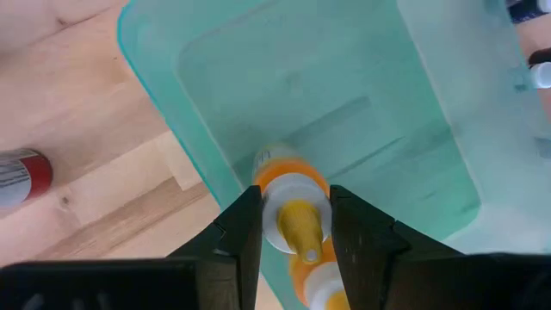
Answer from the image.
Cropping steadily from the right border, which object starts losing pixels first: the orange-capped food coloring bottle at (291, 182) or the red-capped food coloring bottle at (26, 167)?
the orange-capped food coloring bottle

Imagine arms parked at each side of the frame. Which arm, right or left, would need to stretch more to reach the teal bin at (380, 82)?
left

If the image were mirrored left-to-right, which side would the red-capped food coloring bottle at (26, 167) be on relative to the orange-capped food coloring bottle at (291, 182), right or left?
right

